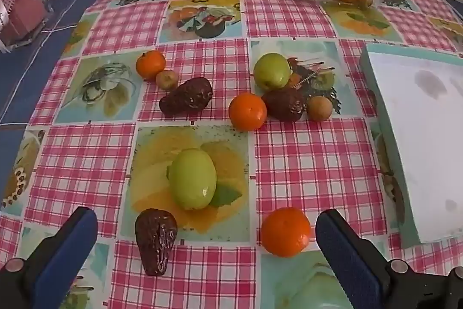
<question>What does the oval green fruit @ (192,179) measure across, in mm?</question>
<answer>39 mm or so.</answer>
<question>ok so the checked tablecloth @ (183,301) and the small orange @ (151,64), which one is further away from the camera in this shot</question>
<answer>The small orange, I'd say.</answer>
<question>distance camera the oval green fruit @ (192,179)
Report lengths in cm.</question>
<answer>It's roughly 20.4 cm from the lens.</answer>
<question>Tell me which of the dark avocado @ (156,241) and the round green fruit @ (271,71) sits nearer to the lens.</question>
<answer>That would be the dark avocado.</answer>
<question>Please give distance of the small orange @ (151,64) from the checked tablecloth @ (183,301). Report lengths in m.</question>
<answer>About 0.245 m, straight-line.</answer>
